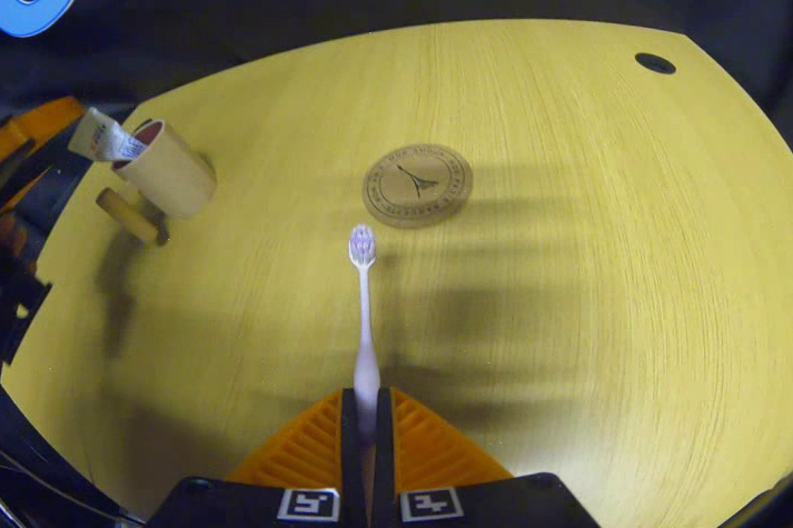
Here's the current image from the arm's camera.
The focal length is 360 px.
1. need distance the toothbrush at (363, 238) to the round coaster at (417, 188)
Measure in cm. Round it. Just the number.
11
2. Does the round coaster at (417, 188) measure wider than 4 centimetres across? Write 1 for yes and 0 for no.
1
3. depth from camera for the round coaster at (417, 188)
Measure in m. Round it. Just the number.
0.29
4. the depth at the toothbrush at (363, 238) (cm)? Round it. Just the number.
20
